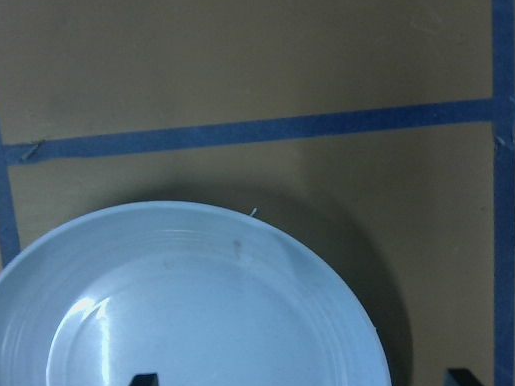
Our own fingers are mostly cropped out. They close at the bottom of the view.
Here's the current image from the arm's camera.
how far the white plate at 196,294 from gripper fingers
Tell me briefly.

About 81mm.

